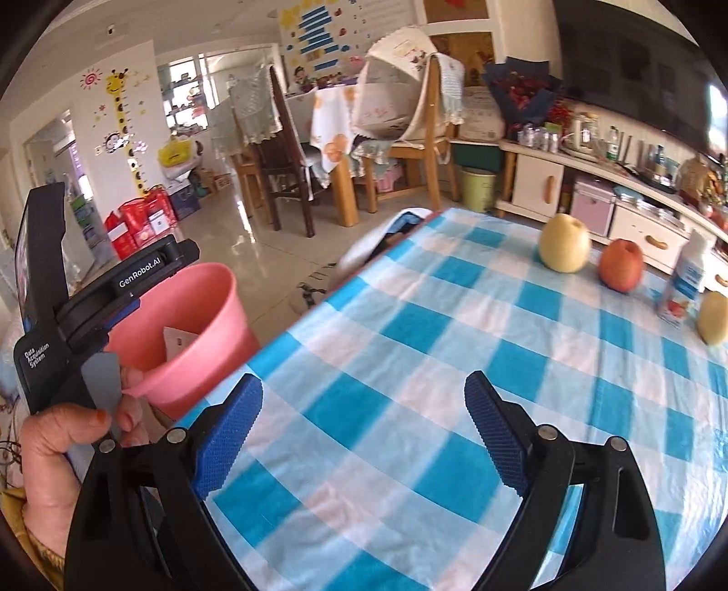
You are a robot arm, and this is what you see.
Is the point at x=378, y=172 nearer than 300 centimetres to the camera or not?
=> Yep
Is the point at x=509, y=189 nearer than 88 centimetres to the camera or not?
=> Nope
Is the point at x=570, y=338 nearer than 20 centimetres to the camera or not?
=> Nope
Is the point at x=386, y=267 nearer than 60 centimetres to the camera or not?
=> Yep
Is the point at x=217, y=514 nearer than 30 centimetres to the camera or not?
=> Yep
